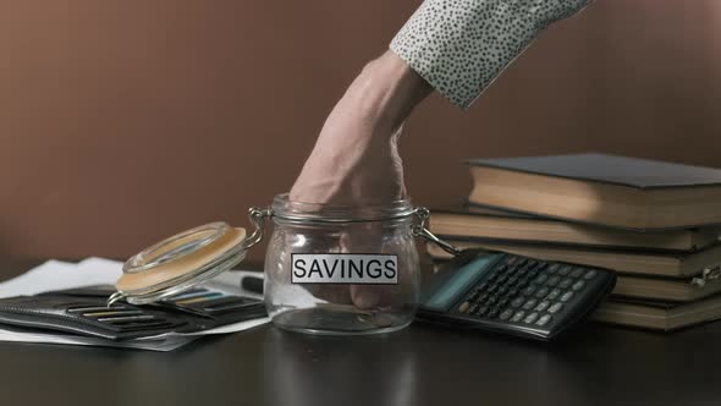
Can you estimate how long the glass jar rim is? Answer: 9.6 centimetres
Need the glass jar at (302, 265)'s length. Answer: 22.6 centimetres
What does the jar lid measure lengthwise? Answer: 10.9 centimetres
